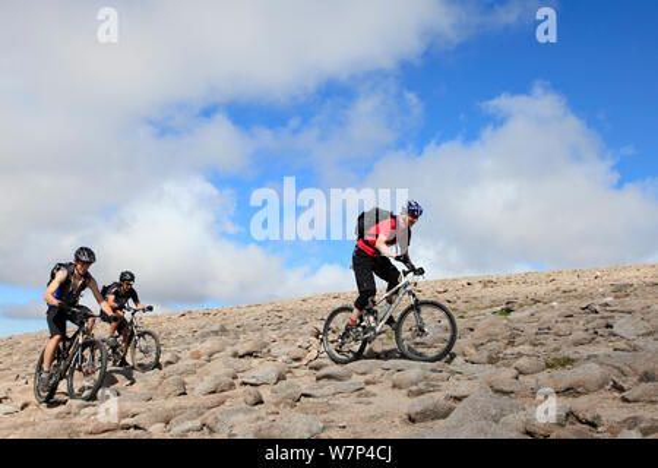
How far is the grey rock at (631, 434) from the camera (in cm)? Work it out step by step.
Opposite edges: (616, 435), (643, 435)
Real size ≈ 26.7 cm
Size in the image = 643 - 616 = 27 px
Focal length ≈ 510 px
Distance = focal length × real size / size in the image = 510 × 26.7 / 27 = 504.3 cm
